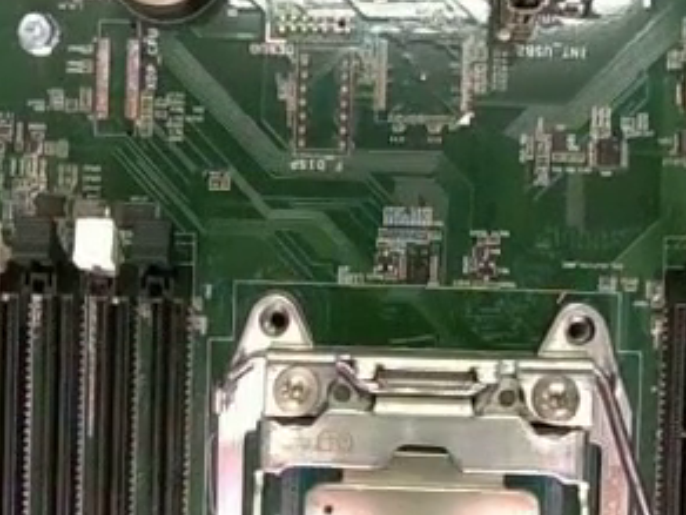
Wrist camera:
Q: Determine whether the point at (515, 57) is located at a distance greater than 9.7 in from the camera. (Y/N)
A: N
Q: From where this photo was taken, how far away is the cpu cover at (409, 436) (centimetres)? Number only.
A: 16.4
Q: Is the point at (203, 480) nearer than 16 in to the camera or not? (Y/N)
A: Y
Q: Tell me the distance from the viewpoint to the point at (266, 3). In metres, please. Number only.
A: 0.176
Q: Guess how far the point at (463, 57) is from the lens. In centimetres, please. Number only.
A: 17.4
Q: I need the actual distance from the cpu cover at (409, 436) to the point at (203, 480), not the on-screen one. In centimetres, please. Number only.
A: 4.0
